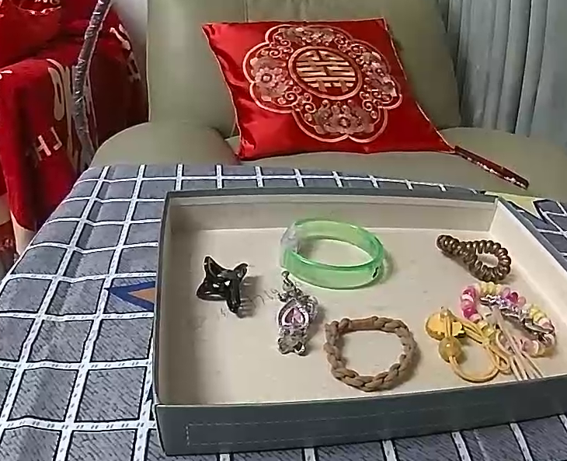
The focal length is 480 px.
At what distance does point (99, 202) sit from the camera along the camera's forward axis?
42.1 centimetres

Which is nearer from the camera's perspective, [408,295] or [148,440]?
[148,440]

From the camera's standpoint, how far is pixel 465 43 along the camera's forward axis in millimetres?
1289

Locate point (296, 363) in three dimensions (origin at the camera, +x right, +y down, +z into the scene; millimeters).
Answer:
(8, 71, 251)

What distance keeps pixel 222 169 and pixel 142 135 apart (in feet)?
1.061

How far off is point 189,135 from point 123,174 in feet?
1.136

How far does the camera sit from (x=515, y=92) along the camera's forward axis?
3.649 ft

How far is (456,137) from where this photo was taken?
1.051m

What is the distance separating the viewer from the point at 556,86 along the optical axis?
0.986 m

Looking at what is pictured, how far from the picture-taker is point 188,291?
301 millimetres

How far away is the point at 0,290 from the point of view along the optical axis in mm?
290

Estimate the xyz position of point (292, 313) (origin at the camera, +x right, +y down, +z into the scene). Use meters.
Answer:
(0.005, 0.048, 0.277)

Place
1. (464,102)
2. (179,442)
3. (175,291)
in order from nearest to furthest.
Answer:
1. (179,442)
2. (175,291)
3. (464,102)

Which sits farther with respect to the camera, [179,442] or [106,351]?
[106,351]

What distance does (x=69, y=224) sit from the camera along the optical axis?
375 mm

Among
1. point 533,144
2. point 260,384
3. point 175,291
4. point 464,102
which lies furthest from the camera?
point 464,102

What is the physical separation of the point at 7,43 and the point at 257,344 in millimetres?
957

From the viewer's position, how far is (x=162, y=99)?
42.47 inches

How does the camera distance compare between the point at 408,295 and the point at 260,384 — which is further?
the point at 408,295

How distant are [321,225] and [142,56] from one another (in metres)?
1.296

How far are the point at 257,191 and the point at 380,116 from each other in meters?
0.610

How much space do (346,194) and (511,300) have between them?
0.151 m

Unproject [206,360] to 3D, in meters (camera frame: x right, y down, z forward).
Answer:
(-0.041, 0.069, 0.248)
